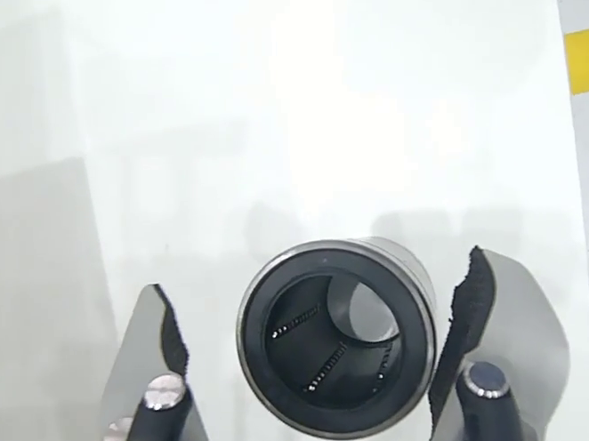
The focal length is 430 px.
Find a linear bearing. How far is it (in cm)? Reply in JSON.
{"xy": [335, 340], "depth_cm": 15.4}
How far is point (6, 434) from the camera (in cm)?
22.2
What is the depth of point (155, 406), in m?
0.084
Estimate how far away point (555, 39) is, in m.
0.137
